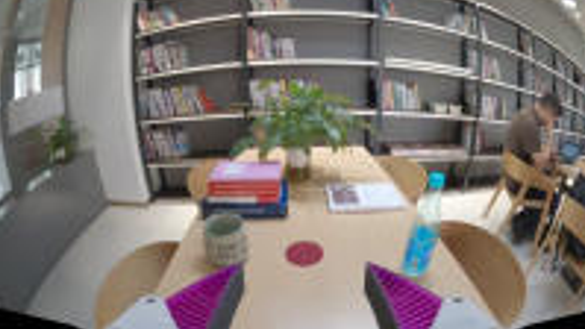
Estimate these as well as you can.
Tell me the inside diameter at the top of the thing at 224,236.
Approx. 8.7 cm.

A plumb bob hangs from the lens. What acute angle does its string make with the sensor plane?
Approx. 20°.

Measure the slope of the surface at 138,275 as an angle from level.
Approx. 65°.

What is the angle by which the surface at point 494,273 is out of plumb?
Approx. 28°.

